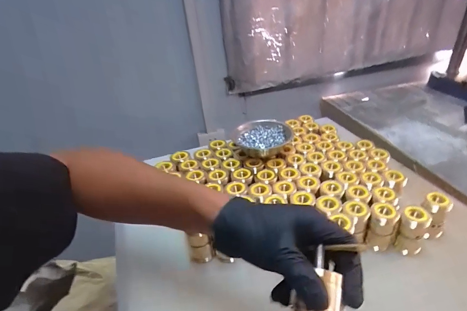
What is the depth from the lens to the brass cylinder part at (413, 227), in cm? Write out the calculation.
Opposite edges: (417, 205), (407, 255)
Physical size across the line of sight ~ 7.7 cm
Size in the image = sqrt((417 - 407)**2 + (255 - 205)**2) = 51 px
Focal length ~ 280 px
Distance from the camera = focal length * physical size / size in the image = 280 * 7.7 / 51 = 42.3 cm
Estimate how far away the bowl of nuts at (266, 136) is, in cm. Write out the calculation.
Opposite edges: (231, 137), (293, 137)
Physical size across the line of sight ~ 12.5 cm
Size in the image = 293 - 231 = 62 px
Distance from the camera = focal length * physical size / size in the image = 280 * 12.5 / 62 = 56.5 cm
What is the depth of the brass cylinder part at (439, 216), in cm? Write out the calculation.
Opposite edges: (442, 193), (425, 238)
Physical size across the line of sight ~ 7.8 cm
Size in the image = sqrt((442 - 425)**2 + (238 - 193)**2) = 48 px
Distance from the camera = focal length * physical size / size in the image = 280 * 7.8 / 48 = 45.5 cm
